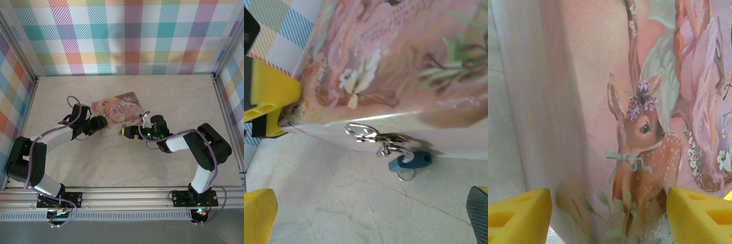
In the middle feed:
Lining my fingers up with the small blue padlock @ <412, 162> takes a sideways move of 2.7 centimetres to the right.
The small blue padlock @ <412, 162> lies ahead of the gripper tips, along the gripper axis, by 3.8 centimetres.
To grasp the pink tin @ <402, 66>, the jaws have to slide right.
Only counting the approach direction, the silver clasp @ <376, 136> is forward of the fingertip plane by 2.2 centimetres.
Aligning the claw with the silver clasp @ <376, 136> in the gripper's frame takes 0.2 centimetres to the right and 2.0 centimetres up.
